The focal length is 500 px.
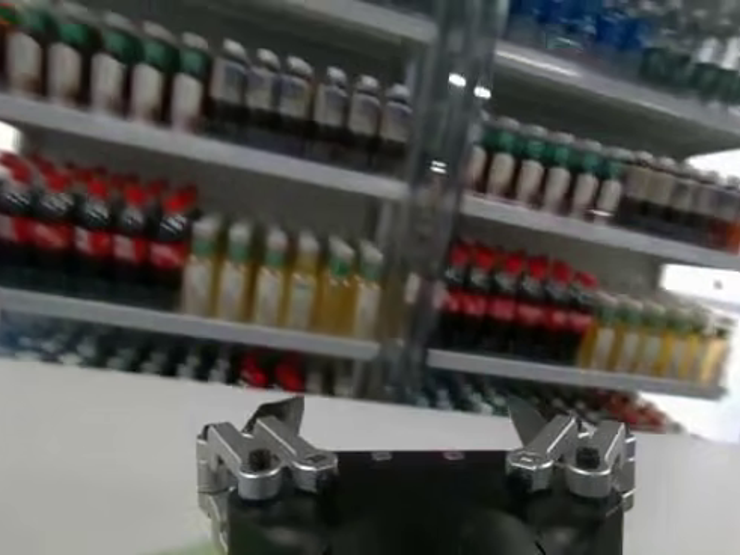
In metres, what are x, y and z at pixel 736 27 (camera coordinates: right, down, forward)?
(0.930, -0.632, 1.247)

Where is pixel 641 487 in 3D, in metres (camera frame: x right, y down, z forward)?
(0.307, 0.237, 0.550)

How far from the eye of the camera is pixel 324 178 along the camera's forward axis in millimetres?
1040

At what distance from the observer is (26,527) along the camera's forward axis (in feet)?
1.07

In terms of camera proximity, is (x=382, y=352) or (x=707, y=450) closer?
(x=707, y=450)

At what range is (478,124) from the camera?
0.97m

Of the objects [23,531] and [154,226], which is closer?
[23,531]

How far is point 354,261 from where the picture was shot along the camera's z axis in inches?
45.02

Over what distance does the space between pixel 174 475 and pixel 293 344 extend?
655 millimetres

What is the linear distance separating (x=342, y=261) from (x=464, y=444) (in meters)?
0.59

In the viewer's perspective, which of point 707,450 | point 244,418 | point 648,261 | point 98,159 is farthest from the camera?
point 648,261

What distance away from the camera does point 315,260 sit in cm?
108.2

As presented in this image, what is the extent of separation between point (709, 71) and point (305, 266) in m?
1.10

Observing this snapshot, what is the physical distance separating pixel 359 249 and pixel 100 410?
744 millimetres

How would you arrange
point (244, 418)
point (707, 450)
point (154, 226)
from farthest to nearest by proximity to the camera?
1. point (154, 226)
2. point (707, 450)
3. point (244, 418)

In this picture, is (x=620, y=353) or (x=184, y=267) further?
(x=620, y=353)

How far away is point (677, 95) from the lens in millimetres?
1230

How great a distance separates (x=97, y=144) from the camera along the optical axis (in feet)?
4.17

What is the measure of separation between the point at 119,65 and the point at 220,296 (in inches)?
18.94

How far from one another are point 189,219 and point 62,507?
30.43 inches

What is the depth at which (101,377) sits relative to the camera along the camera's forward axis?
541mm

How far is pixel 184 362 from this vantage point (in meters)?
1.18

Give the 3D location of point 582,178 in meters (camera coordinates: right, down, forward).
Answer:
(0.510, -0.236, 1.185)
